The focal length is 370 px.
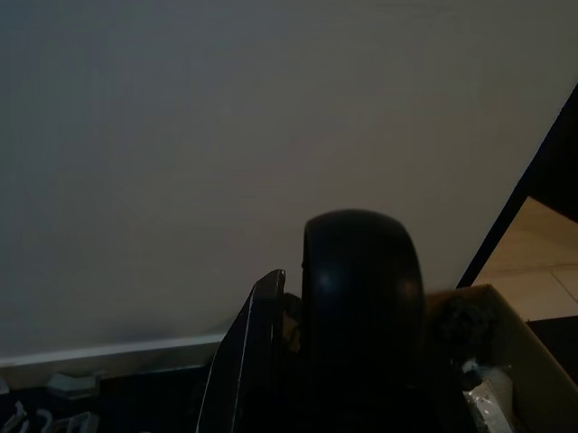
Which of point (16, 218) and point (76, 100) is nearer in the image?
point (76, 100)

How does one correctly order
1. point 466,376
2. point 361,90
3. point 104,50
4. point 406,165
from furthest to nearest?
point 466,376
point 406,165
point 361,90
point 104,50

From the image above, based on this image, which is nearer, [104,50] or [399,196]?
[104,50]

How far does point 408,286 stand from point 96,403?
0.71 m

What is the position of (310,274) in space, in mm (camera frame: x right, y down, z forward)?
(5, 12, 70)

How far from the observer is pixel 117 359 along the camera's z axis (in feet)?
2.05

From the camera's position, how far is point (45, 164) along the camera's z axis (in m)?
0.41

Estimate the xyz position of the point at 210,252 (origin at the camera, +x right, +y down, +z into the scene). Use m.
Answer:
(-0.103, 0.058, 0.521)

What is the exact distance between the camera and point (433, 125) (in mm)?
453

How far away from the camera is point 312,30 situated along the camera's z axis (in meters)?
0.36

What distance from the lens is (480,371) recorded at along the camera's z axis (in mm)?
628

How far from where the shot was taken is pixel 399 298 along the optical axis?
70 mm

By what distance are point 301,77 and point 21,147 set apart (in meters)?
0.31

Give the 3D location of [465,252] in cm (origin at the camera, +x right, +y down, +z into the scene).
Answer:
(31.2, 7.0, 61.5)

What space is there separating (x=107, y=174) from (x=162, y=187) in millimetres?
62

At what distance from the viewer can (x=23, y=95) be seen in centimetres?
36.4

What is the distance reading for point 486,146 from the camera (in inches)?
19.16

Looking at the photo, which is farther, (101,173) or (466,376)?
(466,376)

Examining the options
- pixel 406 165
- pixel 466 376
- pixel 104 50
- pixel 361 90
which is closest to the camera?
pixel 104 50

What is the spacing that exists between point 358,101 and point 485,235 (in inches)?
13.77

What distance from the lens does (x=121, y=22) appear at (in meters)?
0.34

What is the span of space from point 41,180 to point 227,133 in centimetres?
22.1

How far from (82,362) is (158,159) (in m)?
0.42
